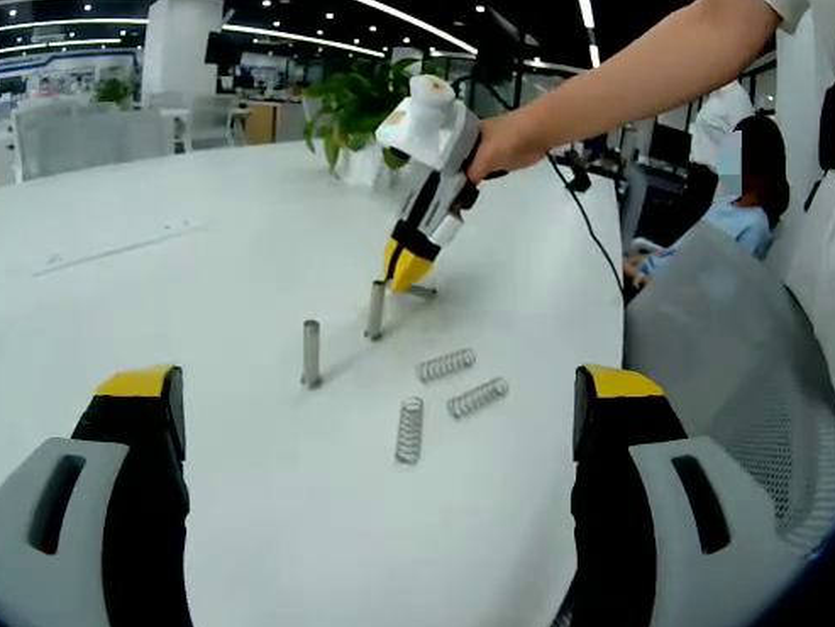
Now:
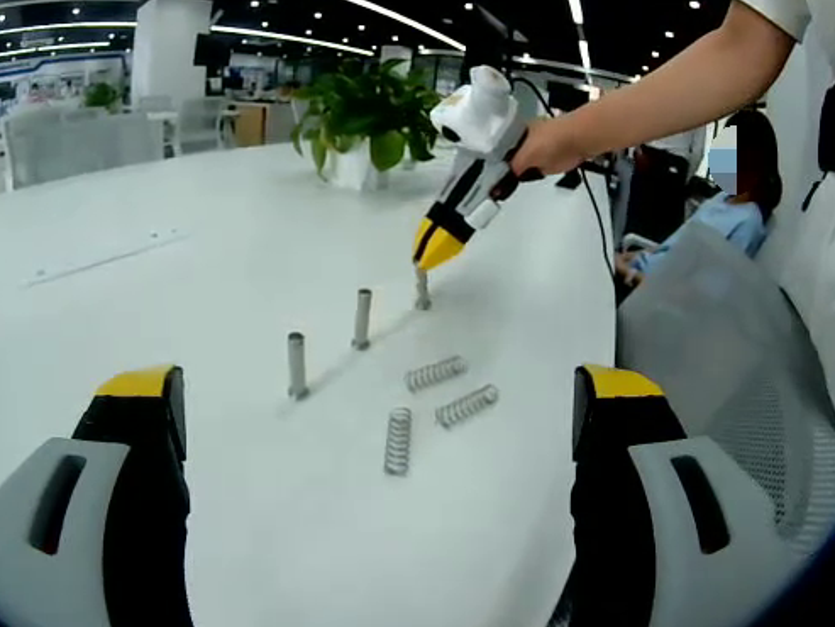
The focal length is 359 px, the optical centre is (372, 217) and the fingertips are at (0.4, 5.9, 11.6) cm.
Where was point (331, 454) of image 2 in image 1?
[342, 443]
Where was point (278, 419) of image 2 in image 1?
[290, 407]
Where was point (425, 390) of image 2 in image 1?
[437, 381]
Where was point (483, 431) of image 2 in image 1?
[491, 423]
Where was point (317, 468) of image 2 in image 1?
[328, 456]
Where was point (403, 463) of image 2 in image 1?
[414, 452]
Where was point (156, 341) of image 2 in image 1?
[164, 332]
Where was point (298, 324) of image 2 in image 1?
[313, 313]
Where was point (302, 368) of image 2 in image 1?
[316, 356]
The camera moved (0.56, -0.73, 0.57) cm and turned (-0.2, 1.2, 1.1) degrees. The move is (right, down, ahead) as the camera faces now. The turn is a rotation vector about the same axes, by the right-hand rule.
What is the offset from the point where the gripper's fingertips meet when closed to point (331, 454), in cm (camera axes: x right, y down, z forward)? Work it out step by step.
In image 1: (342, 443)
Lens distortion: too large to triangulate
Depth ≈ 20.1 cm
Right of the camera ≈ -2.8 cm
Down from the camera ≈ 15.9 cm
From the fingertips = (right, down, depth) - fingertips = (-2.8, 15.9, 20.1) - (0.4, 5.9, 11.6) = (-3.2, 10.0, 8.5) cm
If I closed now, would that point be between the fingertips? no
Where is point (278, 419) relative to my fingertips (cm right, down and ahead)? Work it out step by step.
In image 1: (290, 407)
Lens distortion: too large to triangulate
Depth ≈ 22.4 cm
Right of the camera ≈ -6.8 cm
Down from the camera ≈ 14.6 cm
From the fingertips = (right, down, depth) - fingertips = (-6.8, 14.6, 22.4) - (0.4, 5.9, 11.6) = (-7.2, 8.7, 10.8) cm
If I closed now, would that point be between the fingertips? no
